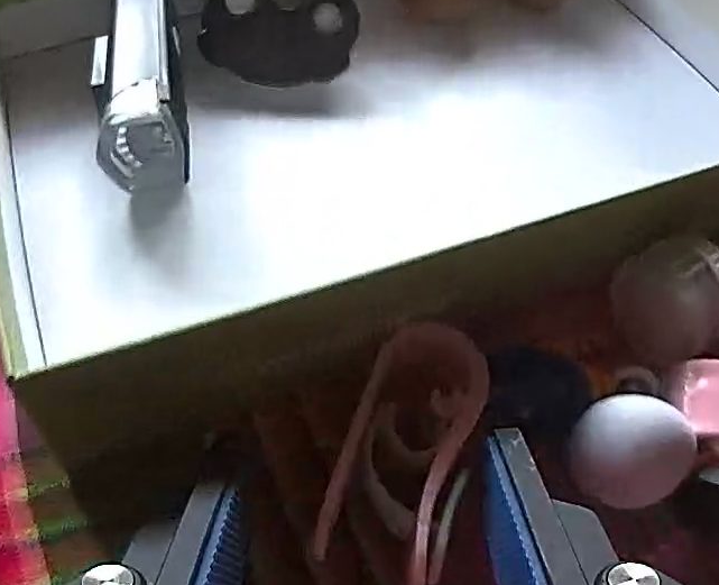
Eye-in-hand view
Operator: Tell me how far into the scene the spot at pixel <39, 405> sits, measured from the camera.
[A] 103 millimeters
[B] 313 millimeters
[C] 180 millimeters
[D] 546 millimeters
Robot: [A] 103 millimeters
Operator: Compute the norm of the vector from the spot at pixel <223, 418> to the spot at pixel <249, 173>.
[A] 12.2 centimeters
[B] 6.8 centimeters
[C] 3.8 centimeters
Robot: [B] 6.8 centimeters
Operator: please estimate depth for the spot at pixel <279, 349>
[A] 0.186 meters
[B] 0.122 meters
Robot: [B] 0.122 meters
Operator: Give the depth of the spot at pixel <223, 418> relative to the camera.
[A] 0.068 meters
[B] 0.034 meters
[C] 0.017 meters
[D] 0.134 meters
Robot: [D] 0.134 meters
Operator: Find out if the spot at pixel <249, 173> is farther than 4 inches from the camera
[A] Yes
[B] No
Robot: [A] Yes
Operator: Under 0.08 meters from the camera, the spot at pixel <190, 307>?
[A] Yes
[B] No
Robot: [B] No
